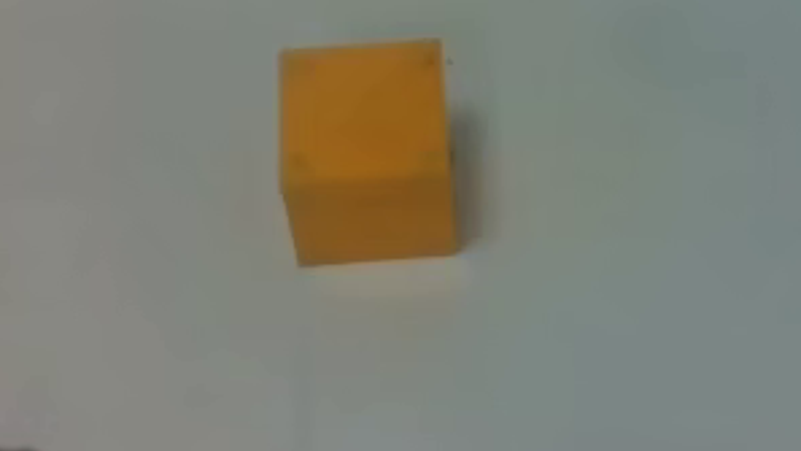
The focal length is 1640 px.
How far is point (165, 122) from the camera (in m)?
0.44
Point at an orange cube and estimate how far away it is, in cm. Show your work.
Position in the image: (368, 168)
Edges: (357, 48), (373, 261)
Size in pixels = √((373 - 357)² + (261 - 48)²) = 214 px
Physical size ≈ 5.3 cm
Depth = focal length · physical size / size in pixels = 1640 · 5.3 / 214 = 40.6 cm
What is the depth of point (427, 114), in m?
0.39
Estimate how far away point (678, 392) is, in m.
0.40
